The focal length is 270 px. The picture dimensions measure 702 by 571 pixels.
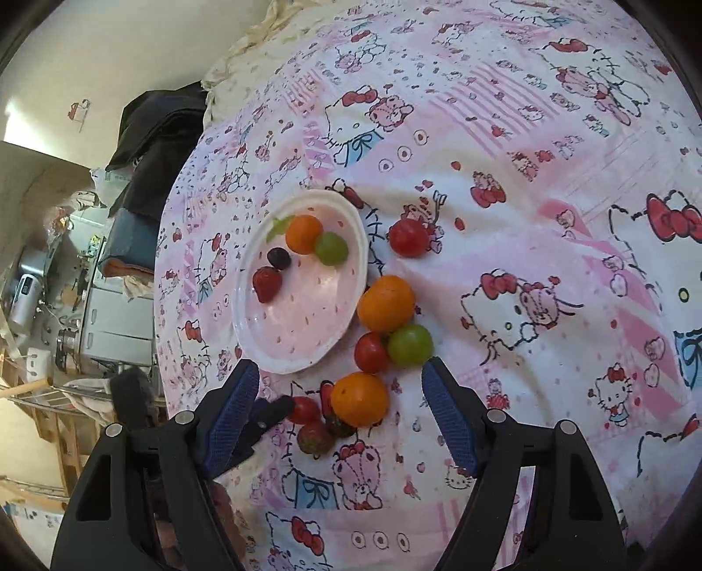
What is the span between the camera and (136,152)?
0.810 meters

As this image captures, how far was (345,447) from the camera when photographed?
20.0 centimetres

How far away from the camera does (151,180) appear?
0.648m

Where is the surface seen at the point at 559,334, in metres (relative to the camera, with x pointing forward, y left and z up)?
(0.114, -0.124, -0.024)

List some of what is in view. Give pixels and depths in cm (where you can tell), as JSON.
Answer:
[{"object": "cream cloth", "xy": [263, 58]}, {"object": "green grape", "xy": [409, 345], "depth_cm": 17.6}, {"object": "Hello Kitty cloth", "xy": [548, 184], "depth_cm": 13.4}, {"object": "strawberry", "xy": [313, 437], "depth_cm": 20.1}]

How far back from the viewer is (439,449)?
15.0 centimetres

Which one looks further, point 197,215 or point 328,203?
point 197,215

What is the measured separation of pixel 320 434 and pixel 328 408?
3.1 cm

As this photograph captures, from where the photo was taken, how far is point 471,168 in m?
0.176

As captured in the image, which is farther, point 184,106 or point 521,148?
point 184,106

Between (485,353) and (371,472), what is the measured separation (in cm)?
12.3

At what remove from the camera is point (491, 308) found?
5.75 inches

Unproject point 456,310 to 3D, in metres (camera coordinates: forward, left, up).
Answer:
(0.167, -0.077, -0.012)

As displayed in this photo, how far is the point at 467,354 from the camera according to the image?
0.539 feet

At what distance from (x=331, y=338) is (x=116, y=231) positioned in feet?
2.124

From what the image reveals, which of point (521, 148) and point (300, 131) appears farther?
point (300, 131)

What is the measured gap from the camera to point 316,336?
259mm

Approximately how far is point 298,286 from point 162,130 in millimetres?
1083
